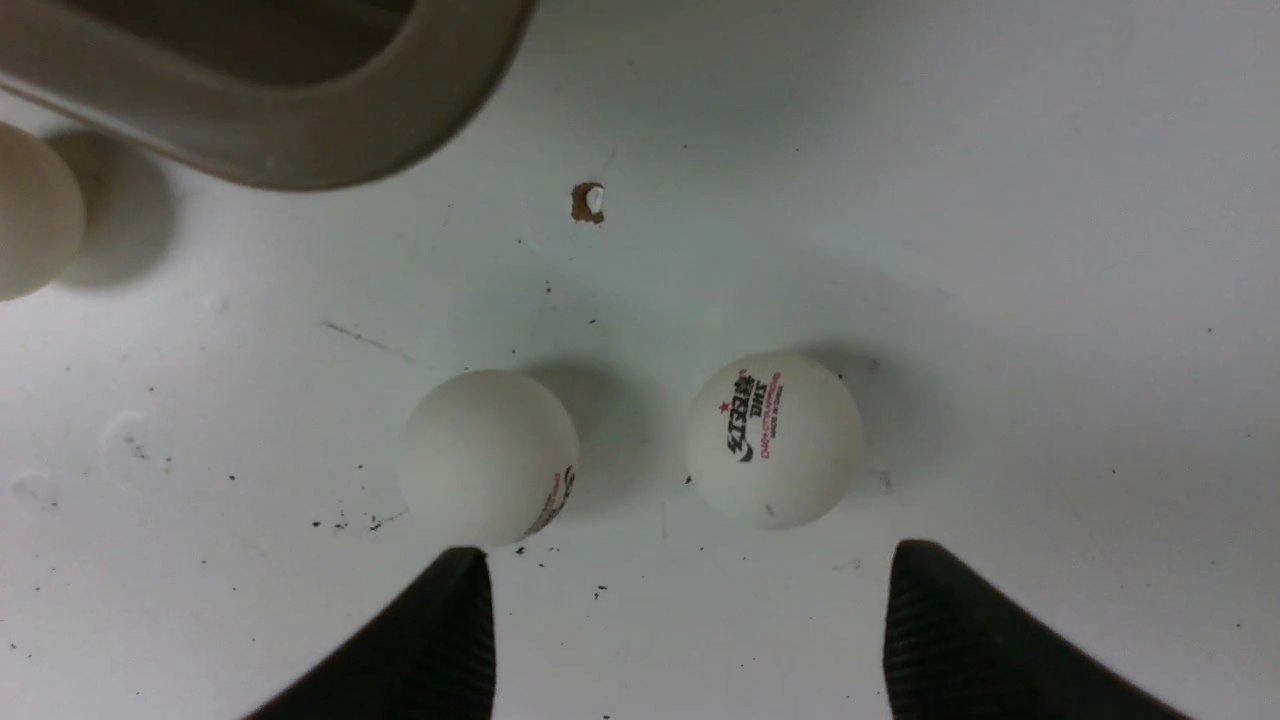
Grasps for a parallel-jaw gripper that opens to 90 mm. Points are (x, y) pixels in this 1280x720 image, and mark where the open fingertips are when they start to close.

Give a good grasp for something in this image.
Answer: [[395, 364], [605, 516]]

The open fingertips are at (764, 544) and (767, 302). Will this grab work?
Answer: Yes

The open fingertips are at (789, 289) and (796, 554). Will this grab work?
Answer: Yes

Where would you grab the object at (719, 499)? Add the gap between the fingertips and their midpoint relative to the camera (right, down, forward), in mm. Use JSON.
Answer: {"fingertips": [[650, 487], [880, 364]], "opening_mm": 62, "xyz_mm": [25, 12, 215]}

